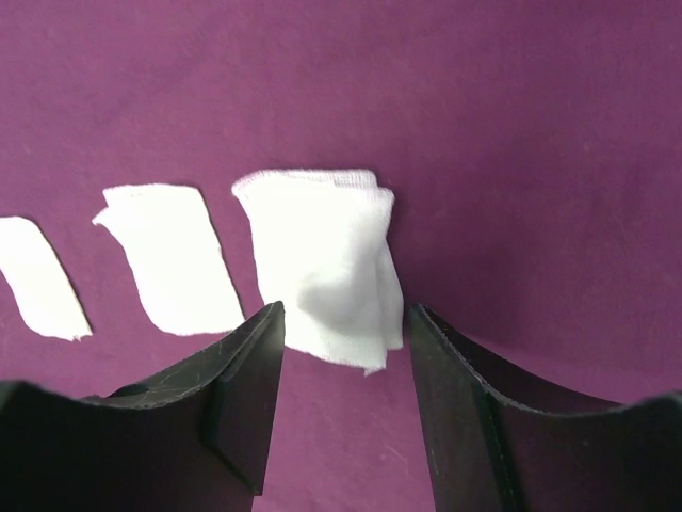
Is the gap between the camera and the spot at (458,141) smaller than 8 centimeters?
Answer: nope
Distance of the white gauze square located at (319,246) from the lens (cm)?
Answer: approximately 14.9 centimeters
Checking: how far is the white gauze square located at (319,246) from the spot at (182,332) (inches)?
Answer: approximately 3.6 inches
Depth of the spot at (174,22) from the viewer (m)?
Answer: approximately 0.134 meters
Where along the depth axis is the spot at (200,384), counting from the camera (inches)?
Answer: approximately 3.1 inches
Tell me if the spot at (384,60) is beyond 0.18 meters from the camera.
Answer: nope
